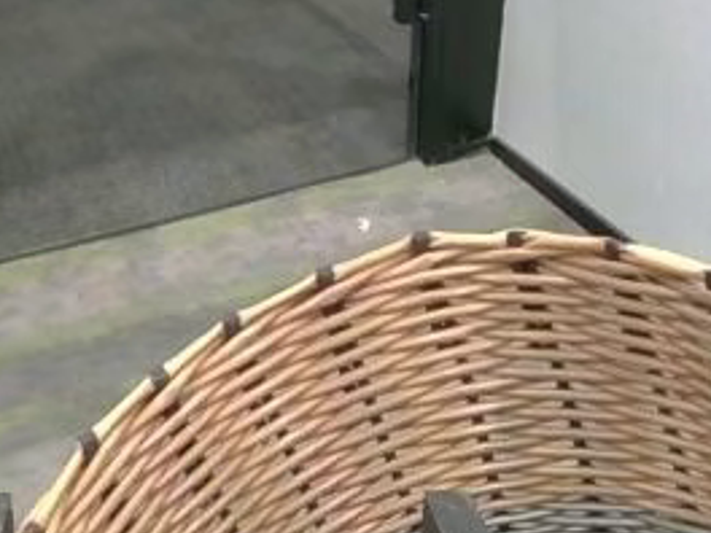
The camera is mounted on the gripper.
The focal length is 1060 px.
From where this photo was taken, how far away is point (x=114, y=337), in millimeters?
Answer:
Looks like 1695 millimeters.
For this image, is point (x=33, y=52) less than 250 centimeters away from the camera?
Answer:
Yes.
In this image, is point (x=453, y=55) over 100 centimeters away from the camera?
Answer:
Yes.
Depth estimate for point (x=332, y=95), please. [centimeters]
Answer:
It's roughly 200.7 centimeters from the lens.
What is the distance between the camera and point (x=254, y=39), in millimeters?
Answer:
Estimated at 1864 millimeters.
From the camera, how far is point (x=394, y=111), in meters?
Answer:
Somewhere near 2.092 meters.
